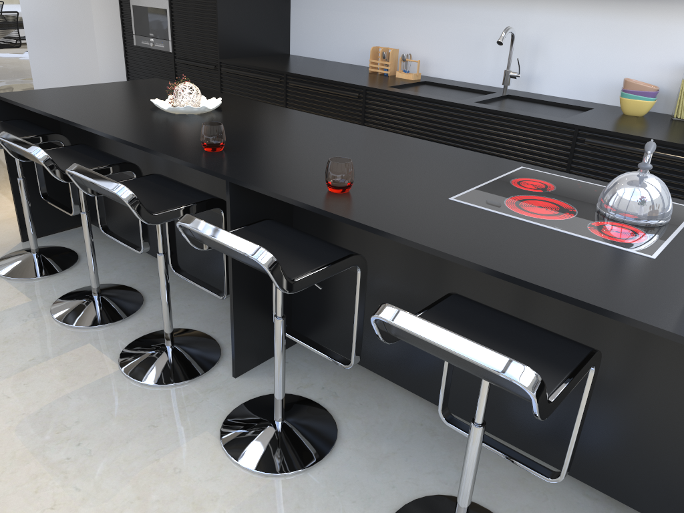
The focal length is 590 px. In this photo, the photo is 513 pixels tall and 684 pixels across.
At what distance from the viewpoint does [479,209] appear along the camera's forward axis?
1.88 metres

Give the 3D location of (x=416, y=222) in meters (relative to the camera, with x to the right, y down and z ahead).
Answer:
(0.22, -0.10, 1.75)

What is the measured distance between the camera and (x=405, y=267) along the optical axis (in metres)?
2.08

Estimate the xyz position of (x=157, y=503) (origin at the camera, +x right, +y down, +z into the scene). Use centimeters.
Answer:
(-57, 76, 183)

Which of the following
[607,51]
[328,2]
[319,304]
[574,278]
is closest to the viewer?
[574,278]

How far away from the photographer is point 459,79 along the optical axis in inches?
173

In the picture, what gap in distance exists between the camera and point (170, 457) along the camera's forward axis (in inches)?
78.9

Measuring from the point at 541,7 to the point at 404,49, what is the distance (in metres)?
1.11

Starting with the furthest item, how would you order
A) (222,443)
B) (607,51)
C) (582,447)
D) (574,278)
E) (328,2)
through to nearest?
(328,2)
(607,51)
(222,443)
(582,447)
(574,278)

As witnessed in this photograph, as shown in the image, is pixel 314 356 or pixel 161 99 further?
pixel 161 99

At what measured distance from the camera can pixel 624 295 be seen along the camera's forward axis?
1.39m

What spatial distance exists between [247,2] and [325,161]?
10.4 ft

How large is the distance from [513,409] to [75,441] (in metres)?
1.50

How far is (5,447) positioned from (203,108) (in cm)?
170

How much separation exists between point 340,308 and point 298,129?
0.91 m

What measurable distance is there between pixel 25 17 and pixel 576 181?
6.22m

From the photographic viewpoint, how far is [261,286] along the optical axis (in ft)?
7.76

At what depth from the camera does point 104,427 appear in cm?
212

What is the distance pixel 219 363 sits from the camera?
8.22ft

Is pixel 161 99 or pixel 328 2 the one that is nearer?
pixel 161 99

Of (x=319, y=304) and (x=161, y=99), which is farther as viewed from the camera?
(x=161, y=99)

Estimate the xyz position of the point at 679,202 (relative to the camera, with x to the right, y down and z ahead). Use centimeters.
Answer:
(116, -19, 204)

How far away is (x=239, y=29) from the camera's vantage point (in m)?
4.89
